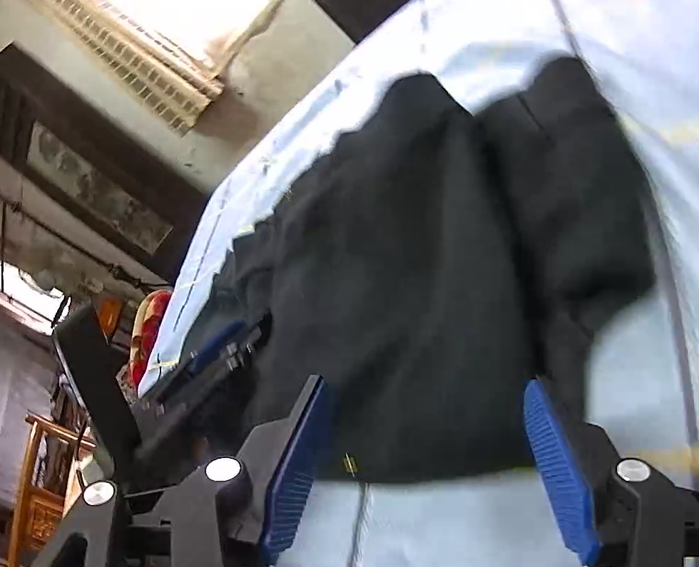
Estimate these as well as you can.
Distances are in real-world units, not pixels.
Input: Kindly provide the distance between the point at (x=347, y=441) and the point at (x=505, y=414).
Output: 0.089 metres
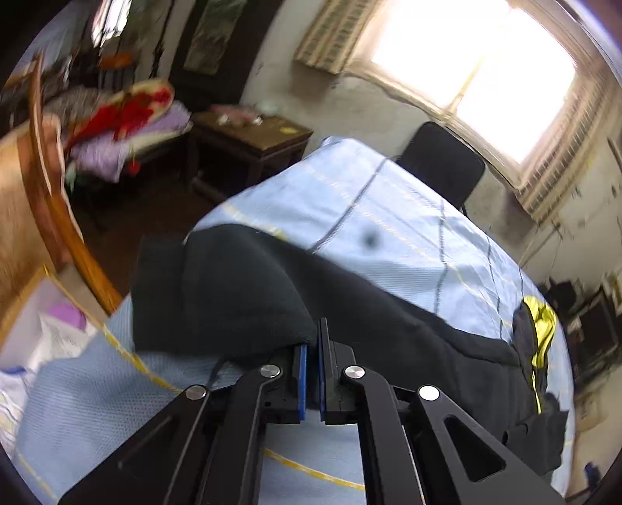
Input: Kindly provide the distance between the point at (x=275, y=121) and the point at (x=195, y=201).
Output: 0.622 metres
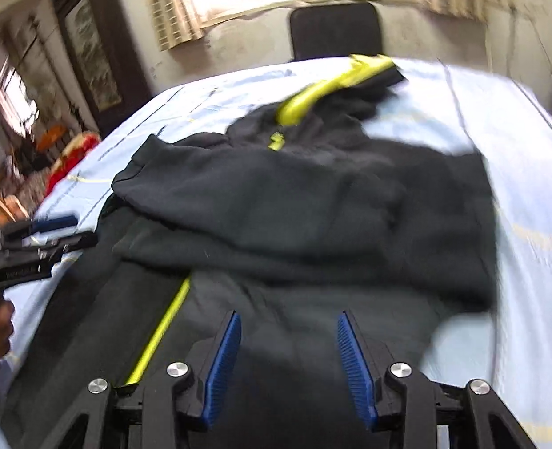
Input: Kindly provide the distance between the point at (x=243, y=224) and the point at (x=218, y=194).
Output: 0.044 metres
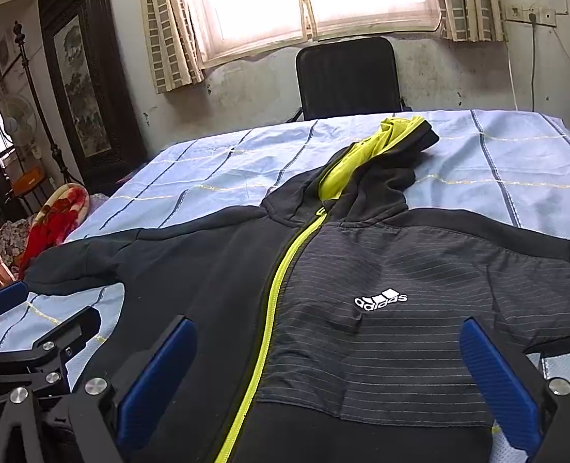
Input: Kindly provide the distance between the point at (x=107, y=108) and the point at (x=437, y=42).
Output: 1.678 metres
